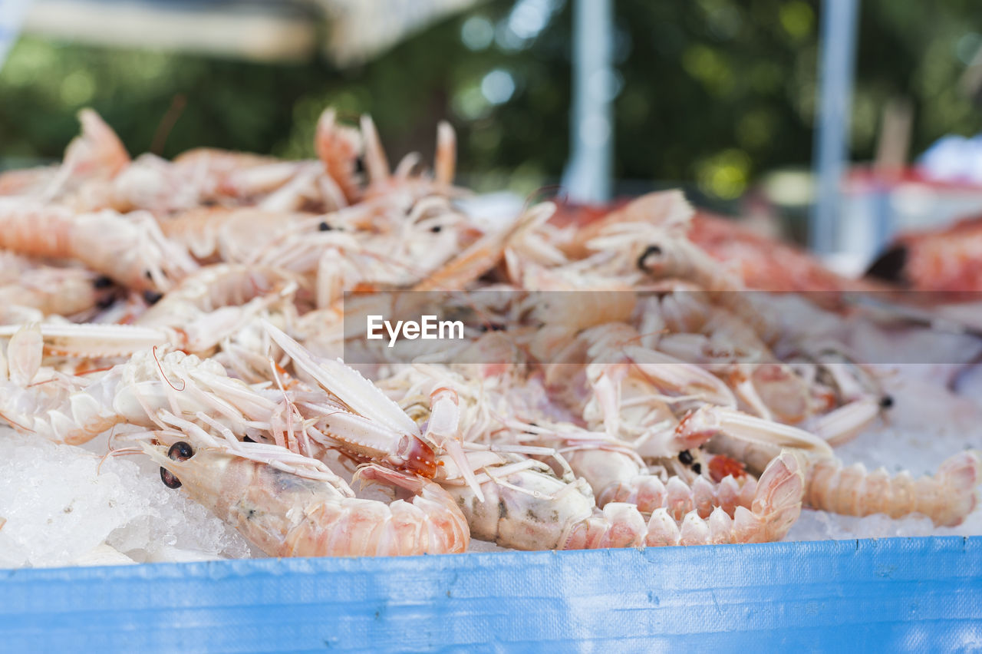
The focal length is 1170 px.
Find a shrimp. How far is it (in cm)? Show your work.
Pixel: (314, 506)
Endpoints: (146, 453), (467, 538)
Size in pixels = √((467 − 146)² + (538 − 453)²) = 332 px
Actual size ≈ 10.0 cm
Distance = focal length × actual size / size in pixels = 1170 × 10.0 / 332 = 35.2 cm
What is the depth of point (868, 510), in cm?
42.0
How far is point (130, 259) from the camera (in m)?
0.48
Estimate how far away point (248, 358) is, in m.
0.42
